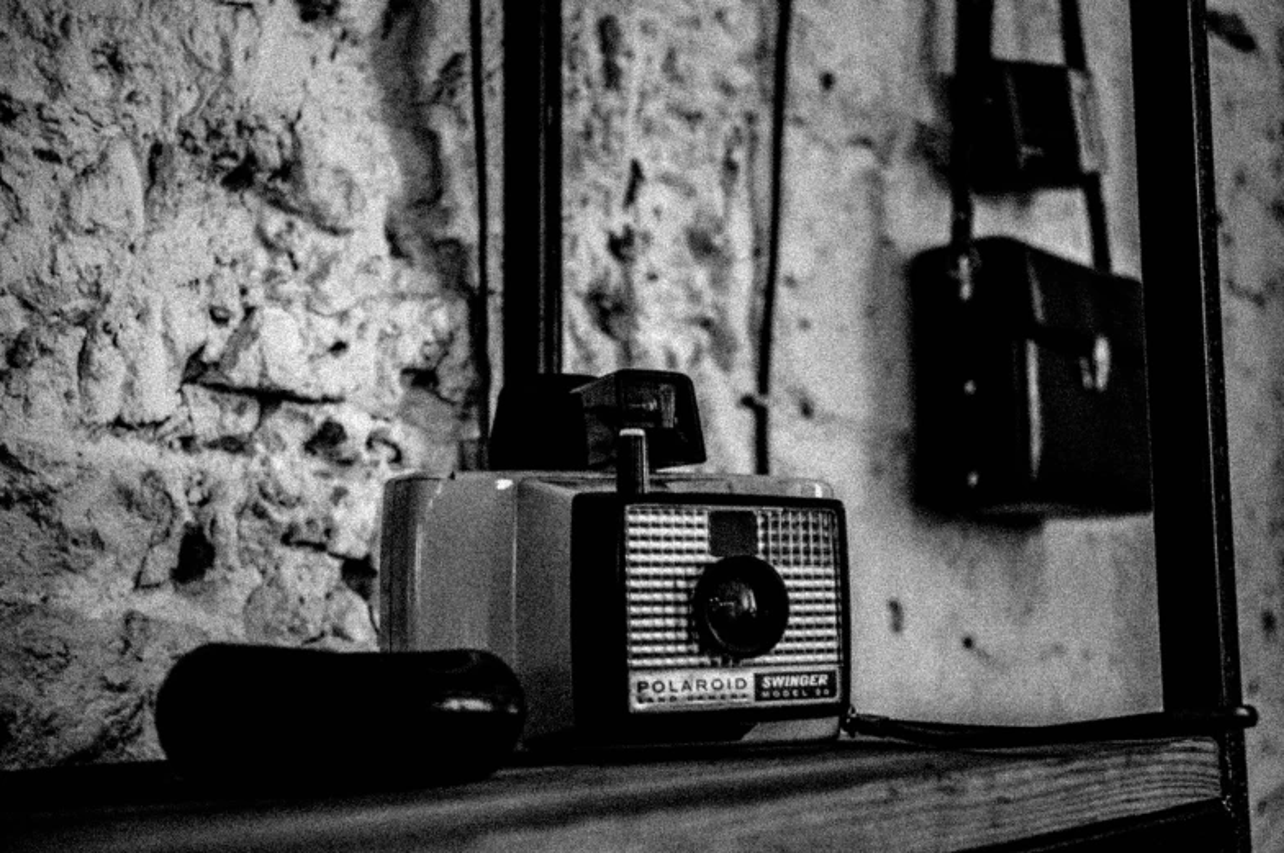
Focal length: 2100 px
Depth to the camera lens ring, please. Report lengths in cm.

69.8 cm

how much further is the leather case on wall at (1029, 385) than the camera front panel at (706, 611) from the cam
Report lengths in cm.

47.5 cm

The leather case on wall at (1029, 385) to the camera lens ring at (741, 606), how far? Report lengths in cm.

50.5 cm

Give the depth of the vintage polaroid camera relative to the camera. Report lengths in cm.

67.1 cm

